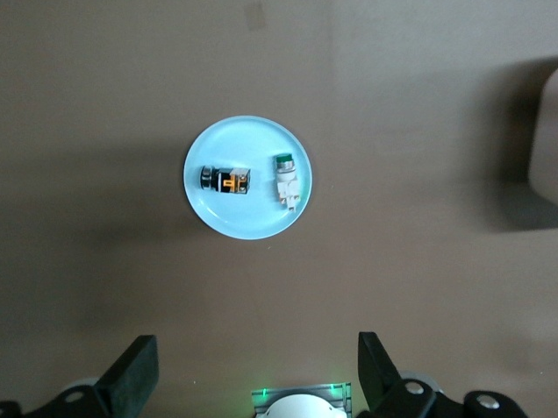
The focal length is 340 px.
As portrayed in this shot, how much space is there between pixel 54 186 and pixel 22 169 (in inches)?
1.93

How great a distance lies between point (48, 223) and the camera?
535mm

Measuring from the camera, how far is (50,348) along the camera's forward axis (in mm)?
621

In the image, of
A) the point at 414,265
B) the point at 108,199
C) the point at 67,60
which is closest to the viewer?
the point at 67,60

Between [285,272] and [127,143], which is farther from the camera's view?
[285,272]

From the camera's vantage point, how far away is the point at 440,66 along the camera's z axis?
455 mm

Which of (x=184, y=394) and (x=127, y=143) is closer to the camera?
(x=127, y=143)

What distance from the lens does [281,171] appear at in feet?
1.555

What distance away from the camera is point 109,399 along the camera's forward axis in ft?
0.361

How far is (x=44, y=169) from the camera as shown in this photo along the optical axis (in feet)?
1.653

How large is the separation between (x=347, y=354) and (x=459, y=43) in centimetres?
53.6

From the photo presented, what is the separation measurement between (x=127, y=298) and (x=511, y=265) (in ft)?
2.147

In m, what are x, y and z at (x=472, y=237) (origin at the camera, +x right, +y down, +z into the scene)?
(0.314, 0.047, 0.545)

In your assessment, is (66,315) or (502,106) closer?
(502,106)

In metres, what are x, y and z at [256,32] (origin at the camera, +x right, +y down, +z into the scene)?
(-0.029, -0.229, 0.441)

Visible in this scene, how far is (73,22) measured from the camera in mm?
436

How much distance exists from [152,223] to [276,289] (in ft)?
0.758

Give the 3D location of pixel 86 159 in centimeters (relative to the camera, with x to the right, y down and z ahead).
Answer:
(-28.3, -7.3, 49.9)

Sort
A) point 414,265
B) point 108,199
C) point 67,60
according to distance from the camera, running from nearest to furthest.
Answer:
point 67,60
point 108,199
point 414,265

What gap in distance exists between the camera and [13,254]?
1.813 ft

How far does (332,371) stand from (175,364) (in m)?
0.298

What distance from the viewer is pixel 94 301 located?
585mm

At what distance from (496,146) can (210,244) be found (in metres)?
0.458
